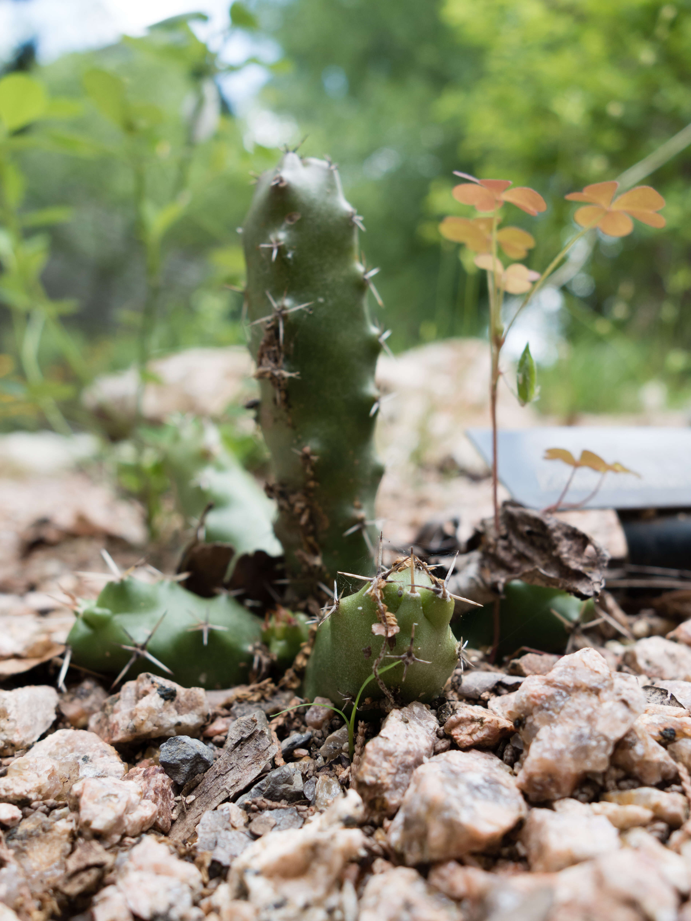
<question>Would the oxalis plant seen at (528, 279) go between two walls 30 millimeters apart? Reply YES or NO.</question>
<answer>NO</answer>
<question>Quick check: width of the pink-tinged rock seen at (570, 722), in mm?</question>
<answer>24 millimeters</answer>
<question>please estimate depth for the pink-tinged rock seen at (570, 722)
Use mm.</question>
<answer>116 millimeters</answer>
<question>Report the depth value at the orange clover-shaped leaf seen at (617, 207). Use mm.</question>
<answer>145 millimeters</answer>
